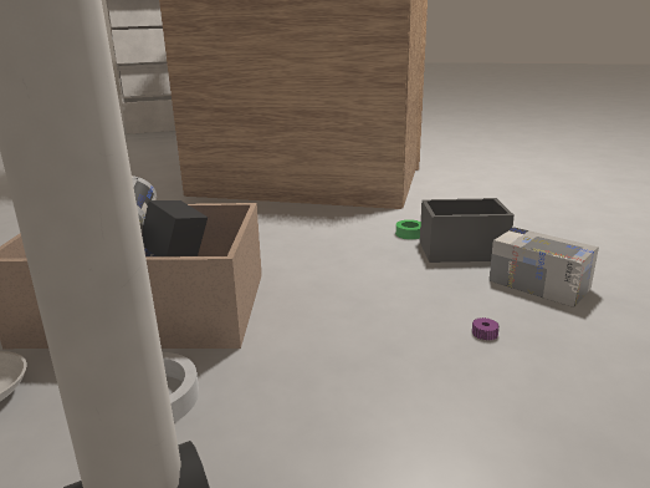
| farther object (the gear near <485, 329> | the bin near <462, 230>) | bin |
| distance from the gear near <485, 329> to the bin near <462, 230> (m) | 0.227 |
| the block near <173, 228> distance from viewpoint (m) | 0.632 |
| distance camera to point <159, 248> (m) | 0.650 |
